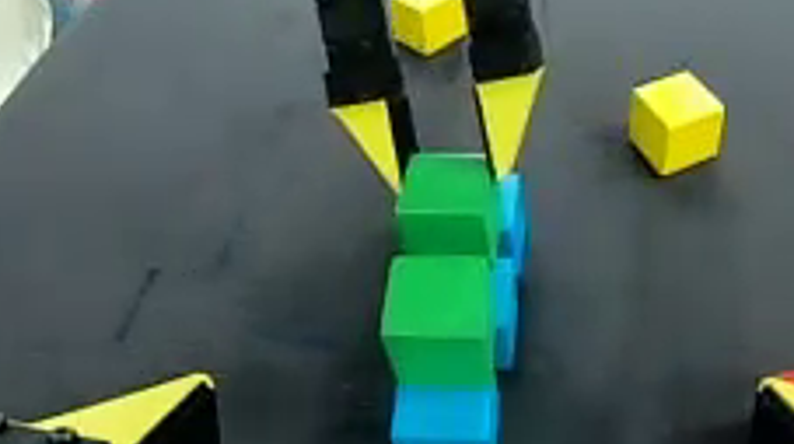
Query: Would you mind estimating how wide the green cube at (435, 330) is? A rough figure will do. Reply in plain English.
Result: About 3 centimetres, judging by the image.
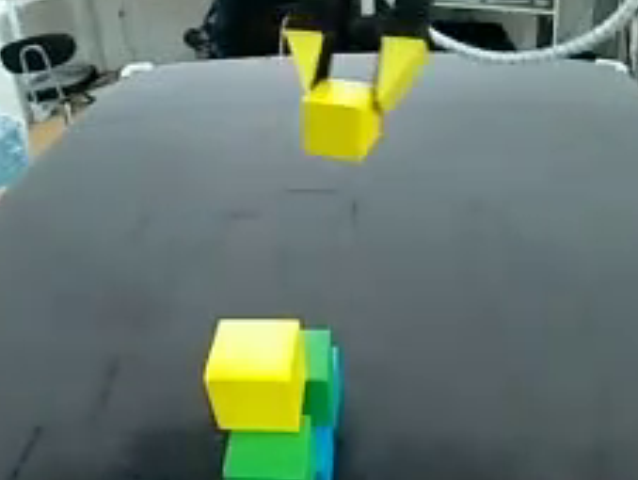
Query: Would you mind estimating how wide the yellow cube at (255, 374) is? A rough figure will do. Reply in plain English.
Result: About 3 centimetres, judging by the image.
